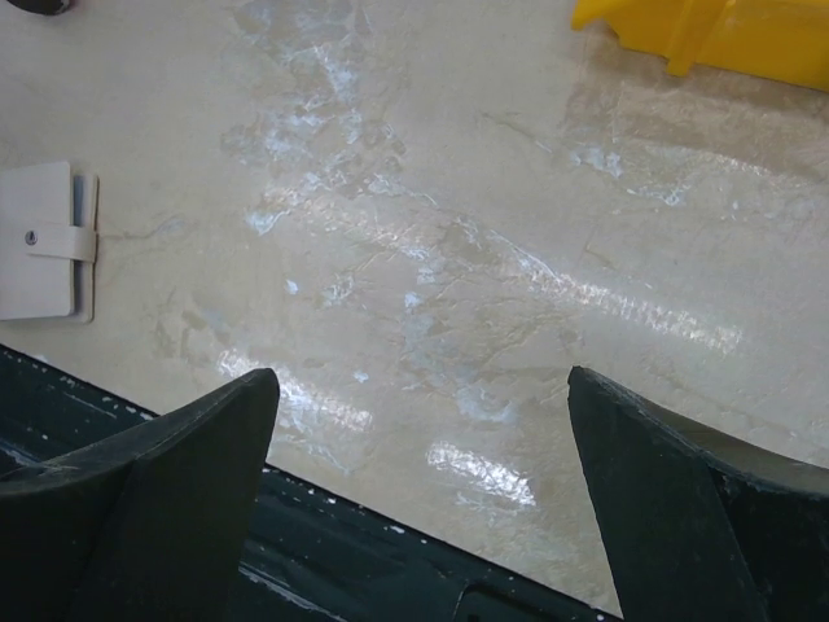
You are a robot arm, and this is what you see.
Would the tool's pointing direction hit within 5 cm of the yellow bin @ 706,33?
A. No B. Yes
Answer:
A
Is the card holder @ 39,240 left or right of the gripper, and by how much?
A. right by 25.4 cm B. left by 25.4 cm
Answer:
B
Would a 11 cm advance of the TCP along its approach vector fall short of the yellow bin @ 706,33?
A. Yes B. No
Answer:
A
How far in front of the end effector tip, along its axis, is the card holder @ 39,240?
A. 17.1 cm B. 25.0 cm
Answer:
A
